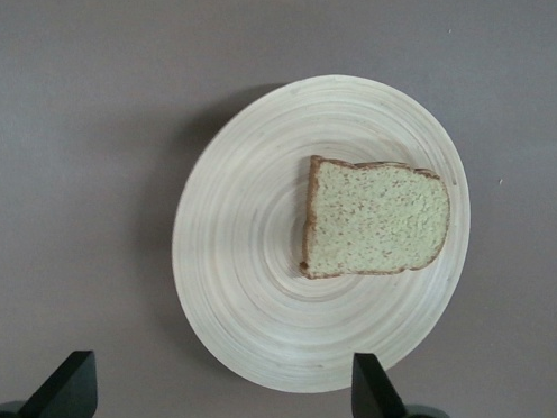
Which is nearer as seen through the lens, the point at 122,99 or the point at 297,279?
the point at 122,99

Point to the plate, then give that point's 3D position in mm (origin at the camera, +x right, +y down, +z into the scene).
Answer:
[238, 265], at (-38, 53, 405)

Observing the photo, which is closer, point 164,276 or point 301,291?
point 164,276

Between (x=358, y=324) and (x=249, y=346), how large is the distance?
12.2 centimetres

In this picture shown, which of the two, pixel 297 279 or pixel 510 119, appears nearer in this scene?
pixel 297 279

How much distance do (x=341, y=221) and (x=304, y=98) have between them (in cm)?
12.1

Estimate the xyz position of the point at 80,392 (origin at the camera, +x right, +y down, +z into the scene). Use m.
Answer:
(-0.063, 0.058, 0.133)

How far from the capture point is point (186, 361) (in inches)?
16.62

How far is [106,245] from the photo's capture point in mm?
377

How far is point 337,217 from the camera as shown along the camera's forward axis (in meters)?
0.419

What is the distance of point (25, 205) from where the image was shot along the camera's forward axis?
0.347 m

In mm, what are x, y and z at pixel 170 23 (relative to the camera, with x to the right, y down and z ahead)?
(-93, -158, 366)

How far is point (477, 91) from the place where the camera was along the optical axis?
1.609 feet

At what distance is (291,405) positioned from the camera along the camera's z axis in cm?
47.3

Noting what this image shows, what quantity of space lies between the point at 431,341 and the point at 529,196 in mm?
211

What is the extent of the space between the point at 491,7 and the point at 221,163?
0.344m

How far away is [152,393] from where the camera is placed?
0.413 m

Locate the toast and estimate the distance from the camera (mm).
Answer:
[374,217], 429 mm

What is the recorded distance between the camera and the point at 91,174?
1.190 feet
